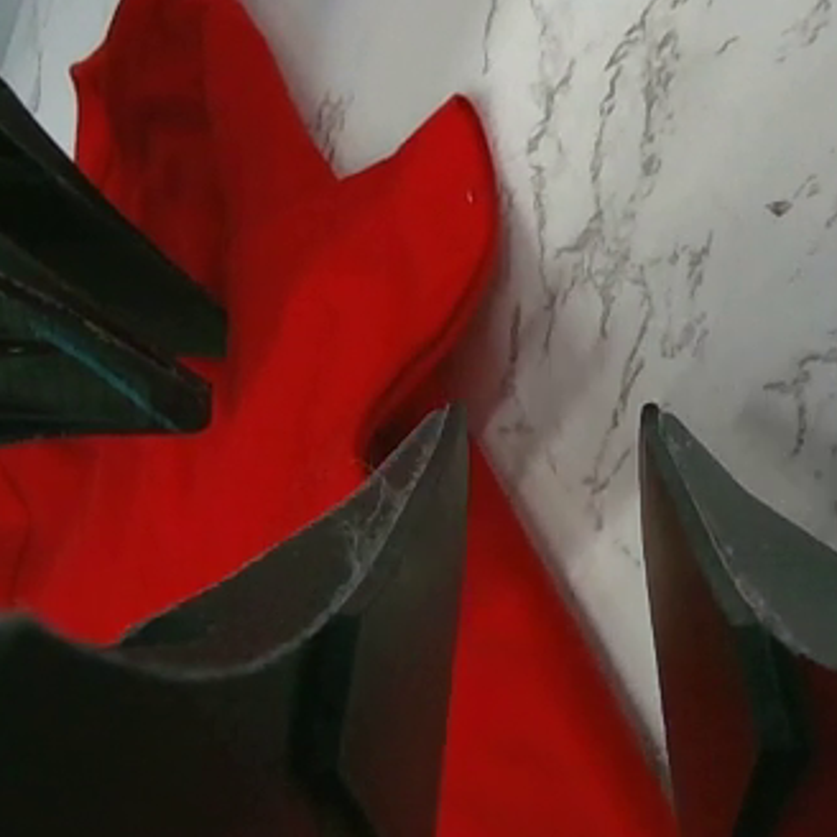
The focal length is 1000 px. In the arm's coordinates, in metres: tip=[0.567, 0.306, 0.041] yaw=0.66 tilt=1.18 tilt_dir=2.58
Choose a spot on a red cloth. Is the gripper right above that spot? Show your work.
Red cloth: pixel (350, 281)
Where the gripper would land: (641, 442)
Error right in the picture ≈ -0.069 m
Error up in the picture ≈ 0.036 m
Picture right, in the arm's axes = (cos(yaw), sin(yaw)) = (cos(0.66), sin(0.66)) = (0.790, 0.613)
Picture up, in the arm's axes = (-sin(yaw), cos(yaw)) = (-0.613, 0.790)
Move = error right · picture right + error up · picture up = -0.069 · (0.790, 0.613) + 0.036 · (-0.613, 0.790) = (-0.077, -0.014) m
New position = tip + move = (0.567, 0.306) + (-0.077, -0.014) = (0.490, 0.292) m
Distance to move = √((-0.077)² + (-0.014)²) = 0.078 m
Lined up (within 0.02 m)? 0.078 ≥ 0.02, so no
